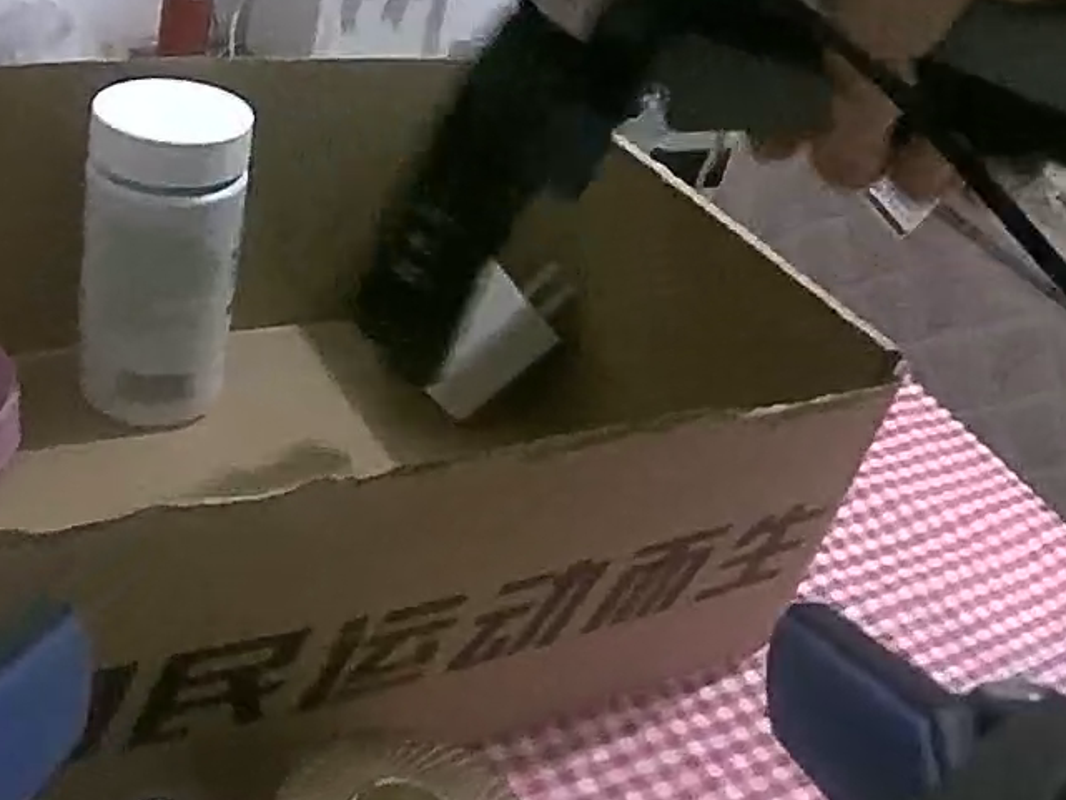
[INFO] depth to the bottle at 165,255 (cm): 38.2
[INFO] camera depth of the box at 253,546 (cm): 23.8
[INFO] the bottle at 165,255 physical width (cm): 5.1
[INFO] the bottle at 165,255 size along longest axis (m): 0.117
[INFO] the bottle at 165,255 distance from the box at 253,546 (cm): 16.6
